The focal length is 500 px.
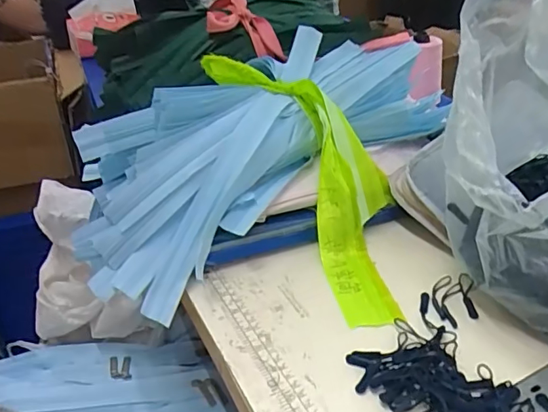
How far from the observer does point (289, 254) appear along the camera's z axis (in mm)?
541

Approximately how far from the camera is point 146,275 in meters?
0.483

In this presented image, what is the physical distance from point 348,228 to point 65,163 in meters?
0.637

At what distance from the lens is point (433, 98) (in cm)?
62.3

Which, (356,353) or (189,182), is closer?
(356,353)

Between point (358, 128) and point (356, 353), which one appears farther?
point (358, 128)

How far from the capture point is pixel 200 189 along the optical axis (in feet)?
1.636

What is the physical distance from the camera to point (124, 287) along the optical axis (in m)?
0.476

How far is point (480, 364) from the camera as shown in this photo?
1.318 ft

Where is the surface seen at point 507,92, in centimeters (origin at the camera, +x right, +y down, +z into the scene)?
(20.6, -10.1, 43.9)

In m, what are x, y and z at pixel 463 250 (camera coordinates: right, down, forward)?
(0.181, 0.043, 0.474)

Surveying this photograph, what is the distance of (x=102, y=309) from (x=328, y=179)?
1.093ft

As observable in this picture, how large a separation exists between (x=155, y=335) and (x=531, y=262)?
0.495 meters

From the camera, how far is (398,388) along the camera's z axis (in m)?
0.391

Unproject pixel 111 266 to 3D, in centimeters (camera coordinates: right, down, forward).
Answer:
(-15.9, 5.9, 48.3)

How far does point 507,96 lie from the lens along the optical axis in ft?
1.457

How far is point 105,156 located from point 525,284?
41.5 centimetres

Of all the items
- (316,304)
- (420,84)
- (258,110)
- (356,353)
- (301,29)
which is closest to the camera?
(356,353)

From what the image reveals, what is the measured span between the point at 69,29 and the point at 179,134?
0.619 meters

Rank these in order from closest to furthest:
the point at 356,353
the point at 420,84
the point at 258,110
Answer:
the point at 356,353
the point at 258,110
the point at 420,84

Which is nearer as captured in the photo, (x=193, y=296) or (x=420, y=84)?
(x=193, y=296)

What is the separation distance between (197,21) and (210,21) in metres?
0.031

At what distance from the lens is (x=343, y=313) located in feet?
1.557
